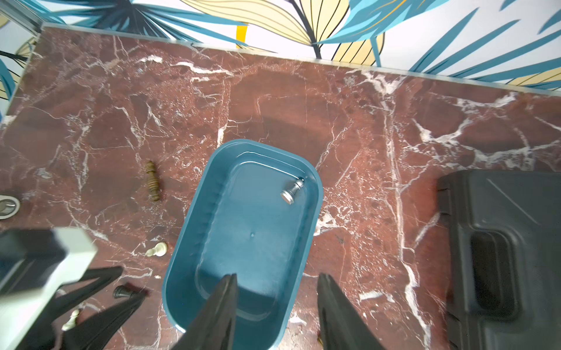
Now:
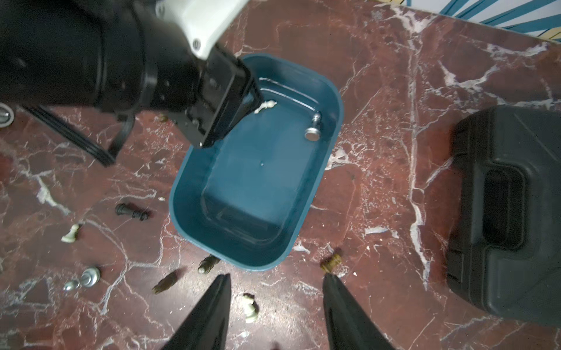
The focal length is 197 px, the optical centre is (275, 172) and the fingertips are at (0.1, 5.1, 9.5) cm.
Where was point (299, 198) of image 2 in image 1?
[291, 268]
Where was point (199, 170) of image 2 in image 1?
[192, 248]
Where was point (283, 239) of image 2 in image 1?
[279, 313]
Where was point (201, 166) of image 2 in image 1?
[193, 243]
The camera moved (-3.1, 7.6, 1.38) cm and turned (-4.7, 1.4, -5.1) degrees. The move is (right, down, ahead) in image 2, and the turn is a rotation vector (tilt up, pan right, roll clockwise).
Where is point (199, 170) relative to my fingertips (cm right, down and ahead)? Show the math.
In image 1: (192, 248)
Lens distortion: small, but non-square pixels can throw off triangulation
Depth ~ 28.7 cm
Right of the camera = (x - centre x) * depth / focal length = (199 - 275) * 28.7 / 197 = -11.1 cm
Down from the camera = (y - centre y) * depth / focal length = (170 - 172) * 28.7 / 197 = -0.3 cm
From the fingertips = (right, down, depth) - fingertips = (-11.1, -0.3, 28.7) - (0.1, 5.1, 9.5) = (-11.2, -5.4, 19.2) cm
Is that point where the fingertips would close? no
